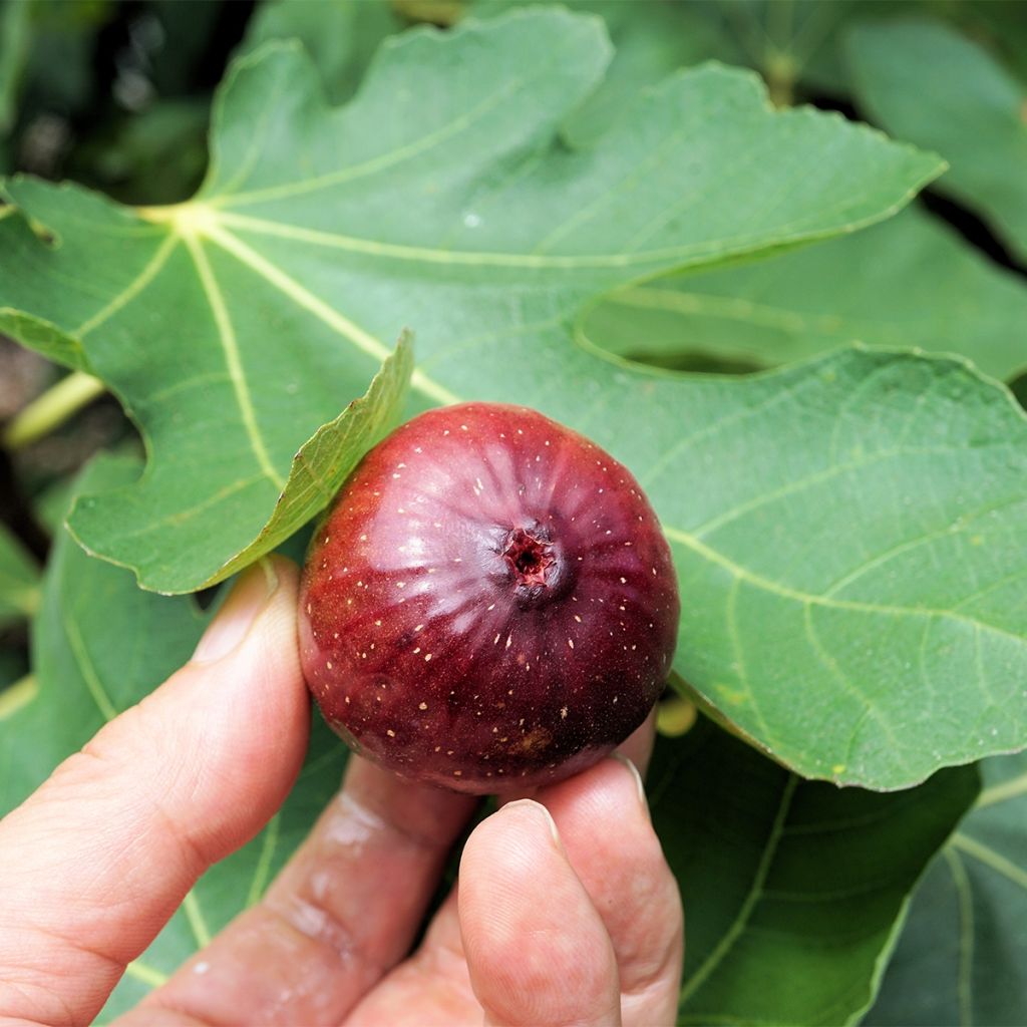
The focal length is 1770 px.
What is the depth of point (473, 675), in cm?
23.6
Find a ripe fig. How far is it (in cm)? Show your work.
Location: (487, 603)
Endpoints: (441, 784), (538, 415)
Apparent span = √((538 - 441)² + (784 - 415)²) = 382 px
Actual span ≈ 5.2 cm
Depth = focal length × actual span / apparent span = 1770 × 5.2 / 382 = 24.1 cm
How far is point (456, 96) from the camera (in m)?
0.32
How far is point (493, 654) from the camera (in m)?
0.24
